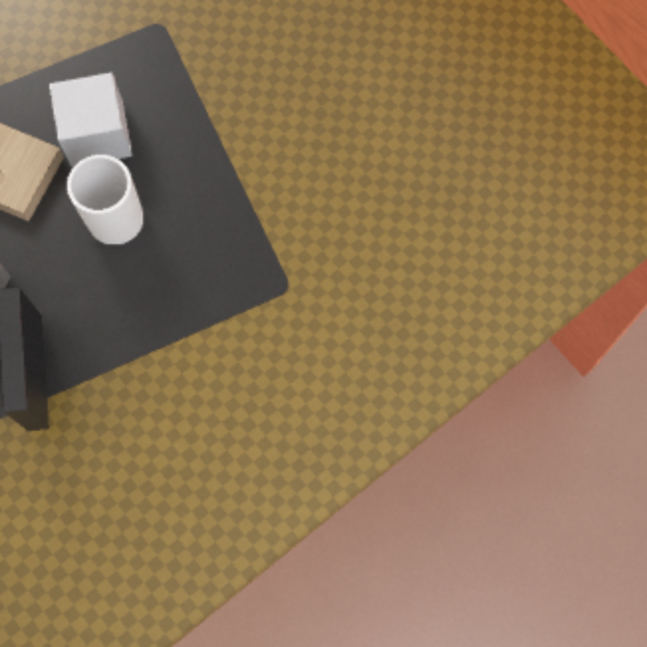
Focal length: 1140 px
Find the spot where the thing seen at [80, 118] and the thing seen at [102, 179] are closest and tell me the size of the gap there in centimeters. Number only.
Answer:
3.1
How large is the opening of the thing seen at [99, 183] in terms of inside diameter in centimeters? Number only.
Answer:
4.8
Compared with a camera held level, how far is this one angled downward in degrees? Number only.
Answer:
73
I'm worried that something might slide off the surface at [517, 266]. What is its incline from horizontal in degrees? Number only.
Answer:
0
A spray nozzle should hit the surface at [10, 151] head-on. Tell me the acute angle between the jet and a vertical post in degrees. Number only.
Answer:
0
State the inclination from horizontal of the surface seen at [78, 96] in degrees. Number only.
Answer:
0
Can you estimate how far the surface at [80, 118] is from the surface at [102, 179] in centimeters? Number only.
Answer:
5.6
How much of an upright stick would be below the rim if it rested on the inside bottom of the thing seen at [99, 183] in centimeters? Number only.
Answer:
7.3
